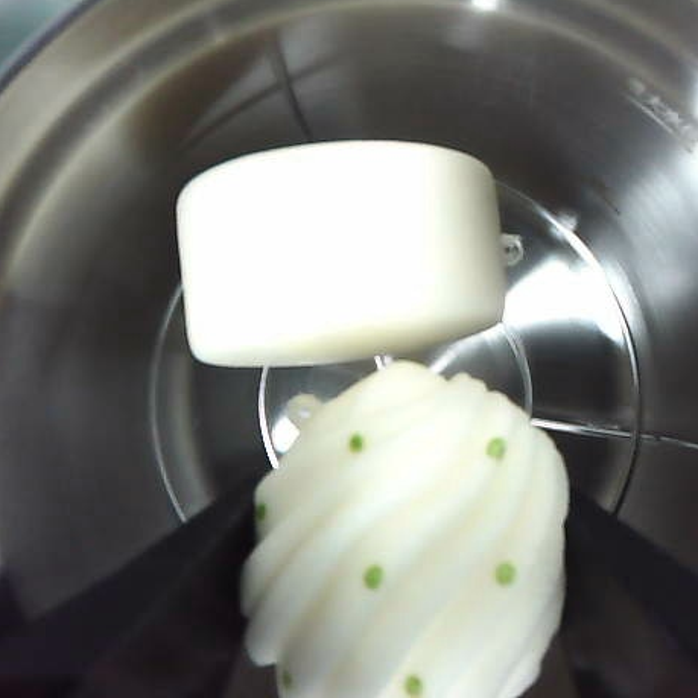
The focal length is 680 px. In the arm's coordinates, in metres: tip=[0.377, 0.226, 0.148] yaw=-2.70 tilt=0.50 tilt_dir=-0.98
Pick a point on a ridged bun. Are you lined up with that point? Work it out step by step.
Ridged bun: at (409, 552)
Going straight down, the gripper lands at: (404, 495)
Error right in the picture ≈ 0.003 m
Error up in the picture ≈ -0.004 m
Picture right, in the arm's axes = (cos(yaw), sin(yaw)) = (cos(-2.70), sin(-2.70)) = (-0.904, -0.427)
Picture up, in the arm's axes = (-sin(yaw), cos(yaw)) = (0.427, -0.904)
Move = error right × picture right + error up × picture up = 0.003 × (-0.904, -0.427) + (-0.004) × (0.427, -0.904) = (-0.004, 0.002) m
New position = tip + move = (0.377, 0.226) + (-0.004, 0.002) = (0.373, 0.228) m
Distance to move = √((-0.004)² + 0.002²) = 0.004 m
Lined up (within 0.02 m)? 0.004 < 0.02, so yes
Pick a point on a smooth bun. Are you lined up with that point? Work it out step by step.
Smooth bun: at (342, 248)
Going straight down, the gripper lands at: (404, 495)
Error right in the picture ≈ -0.009 m
Error up in the picture ≈ 0.041 m
Picture right, in the arm's axes = (cos(yaw), sin(yaw)) = (cos(-2.70), sin(-2.70)) = (-0.904, -0.427)
Picture up, in the arm's axes = (-sin(yaw), cos(yaw)) = (0.427, -0.904)
Move = error right × picture right + error up × picture up = -0.009 × (-0.904, -0.427) + 0.041 × (0.427, -0.904) = (0.026, -0.033) m
New position = tip + move = (0.377, 0.226) + (0.026, -0.033) = (0.403, 0.193) m
Distance to move = √(0.026² + (-0.033)²) = 0.042 m
Lined up (within 0.02 m)? 0.042 ≥ 0.02, so no
